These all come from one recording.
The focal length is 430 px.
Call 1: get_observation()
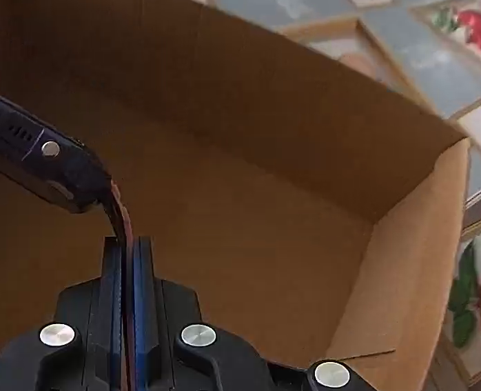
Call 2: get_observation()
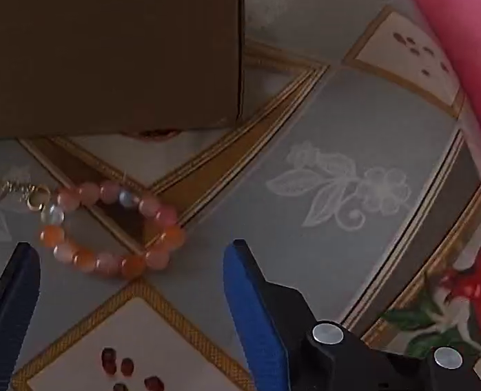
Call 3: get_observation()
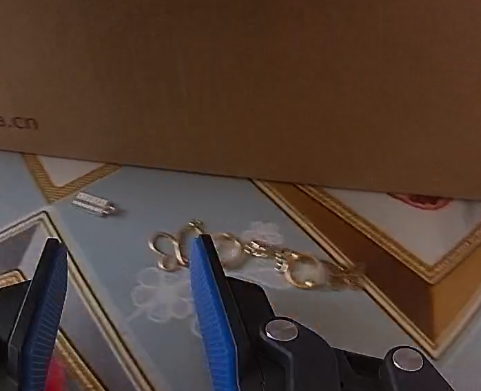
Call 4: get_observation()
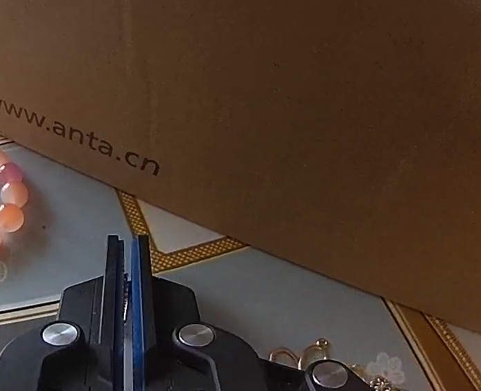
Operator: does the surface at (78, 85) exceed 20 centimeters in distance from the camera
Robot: Nope
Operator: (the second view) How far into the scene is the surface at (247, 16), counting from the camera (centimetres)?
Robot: Around 20.6 centimeters
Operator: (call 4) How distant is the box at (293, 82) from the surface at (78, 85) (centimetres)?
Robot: Around 6.7 centimeters
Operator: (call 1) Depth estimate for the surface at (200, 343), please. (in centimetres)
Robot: Around 7.8 centimeters
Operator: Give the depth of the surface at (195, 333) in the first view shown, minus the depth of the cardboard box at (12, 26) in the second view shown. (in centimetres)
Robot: -4.4 centimeters
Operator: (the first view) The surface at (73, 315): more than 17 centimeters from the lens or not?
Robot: Nope
